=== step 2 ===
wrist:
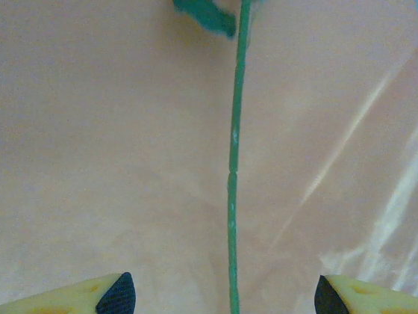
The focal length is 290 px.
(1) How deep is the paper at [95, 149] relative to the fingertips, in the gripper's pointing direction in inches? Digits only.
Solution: 2.3
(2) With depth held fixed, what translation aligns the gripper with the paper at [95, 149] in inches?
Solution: left 2.5 / up 0.6
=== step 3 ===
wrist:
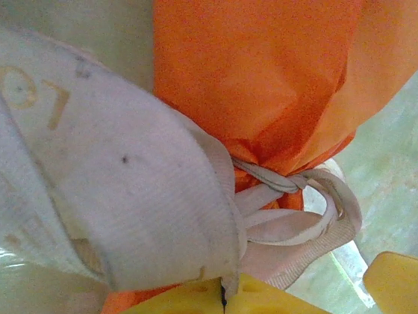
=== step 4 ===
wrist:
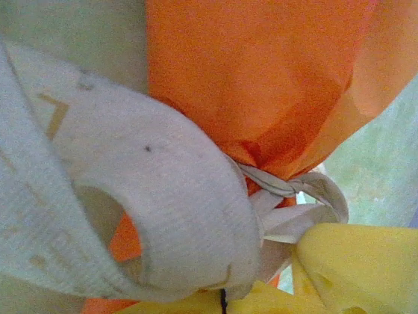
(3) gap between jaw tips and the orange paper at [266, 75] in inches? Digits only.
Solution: 2.4
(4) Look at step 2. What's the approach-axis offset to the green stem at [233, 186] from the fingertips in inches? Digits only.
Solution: 3.5
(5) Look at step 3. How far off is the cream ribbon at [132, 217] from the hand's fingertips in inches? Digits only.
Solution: 1.9
